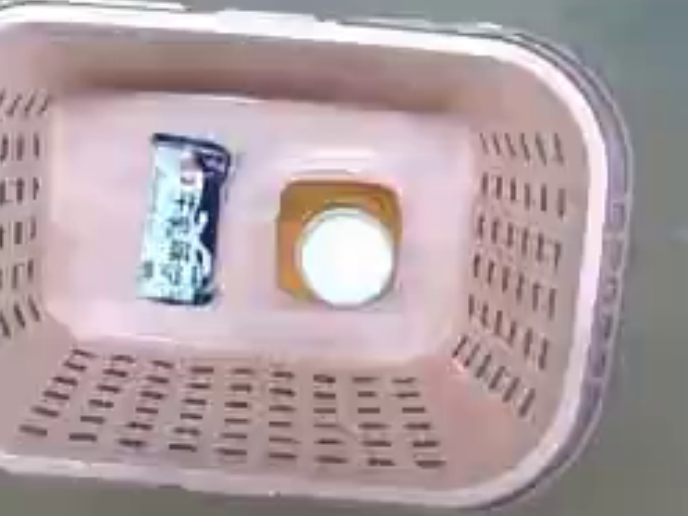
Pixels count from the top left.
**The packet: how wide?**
~39 mm

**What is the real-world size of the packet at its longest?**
~91 mm

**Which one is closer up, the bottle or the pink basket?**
The bottle

